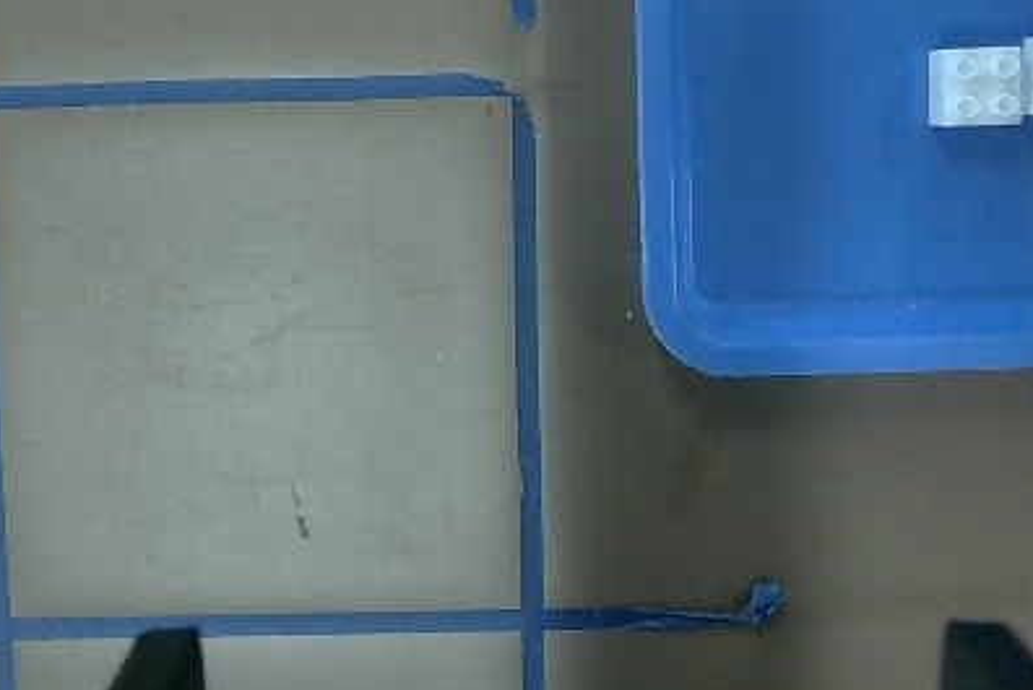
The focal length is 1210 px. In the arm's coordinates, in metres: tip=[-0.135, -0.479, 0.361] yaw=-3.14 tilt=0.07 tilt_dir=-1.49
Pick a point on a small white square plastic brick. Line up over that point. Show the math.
Small white square plastic brick: at (974, 84)
Spot straight below the gripper: (526, 298)
Gap right in the picture: about 0.185 m
Gap up in the picture: about 0.089 m
Picture right, in the arm's axes = (cos(yaw), sin(yaw)) = (cos(-3.14), sin(-3.14)) = (-1.000, -0.002)
Picture up, in the arm's axes = (-sin(yaw), cos(yaw)) = (0.002, -1.000)
Move = gap right * picture right + gap up * picture up = 0.185 * (-1.000, -0.002) + 0.089 * (0.002, -1.000) = (-0.185, -0.089) m
Goal = tip + move = (-0.135, -0.479) + (-0.185, -0.089) = (-0.320, -0.568) m
Distance to move = sqrt((-0.185)^2 + (-0.089)^2) = 0.205 m
Lined up to begin with (within 0.02 m)? 0.205 >= 0.02, so no
